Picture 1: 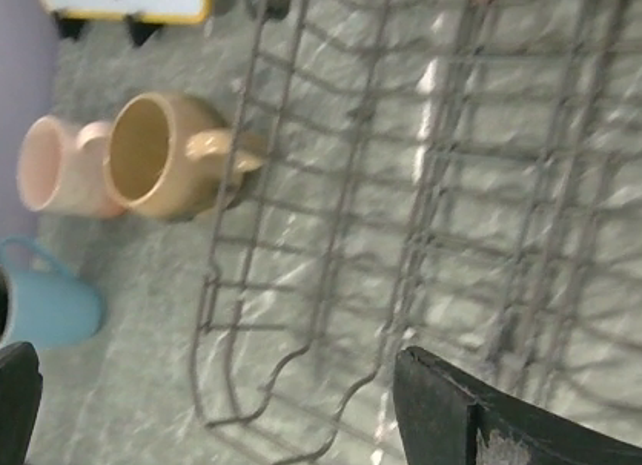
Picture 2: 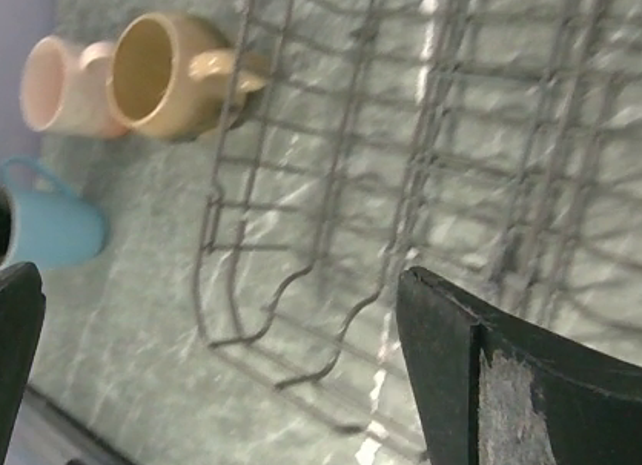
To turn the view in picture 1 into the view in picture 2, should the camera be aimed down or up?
Down.
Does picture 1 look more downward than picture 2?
No.
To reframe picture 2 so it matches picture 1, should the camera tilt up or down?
Up.
